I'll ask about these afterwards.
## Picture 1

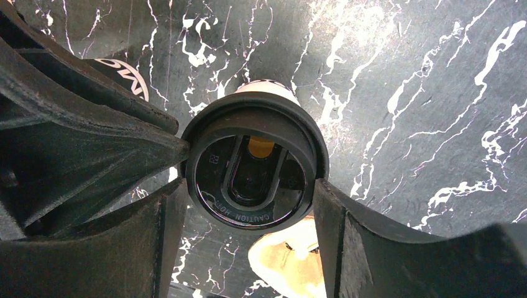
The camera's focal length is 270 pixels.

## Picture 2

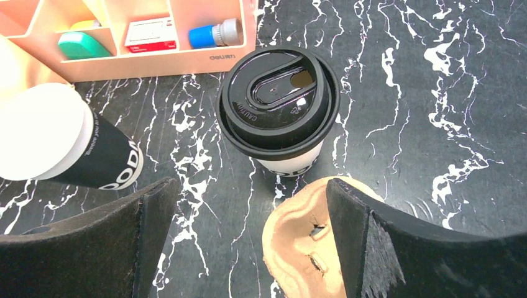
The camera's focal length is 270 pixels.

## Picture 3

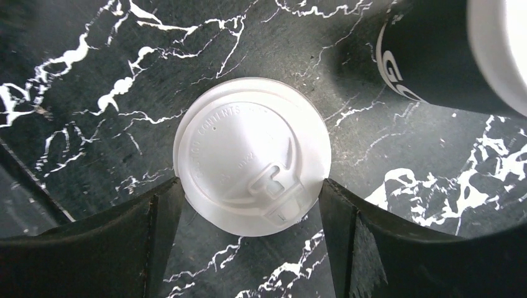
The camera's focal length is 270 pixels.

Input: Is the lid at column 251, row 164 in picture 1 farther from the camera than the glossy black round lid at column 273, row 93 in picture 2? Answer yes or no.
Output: no
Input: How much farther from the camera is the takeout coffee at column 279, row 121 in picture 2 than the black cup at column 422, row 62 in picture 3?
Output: 56 millimeters
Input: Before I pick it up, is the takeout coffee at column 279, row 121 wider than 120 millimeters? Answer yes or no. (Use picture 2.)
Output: no
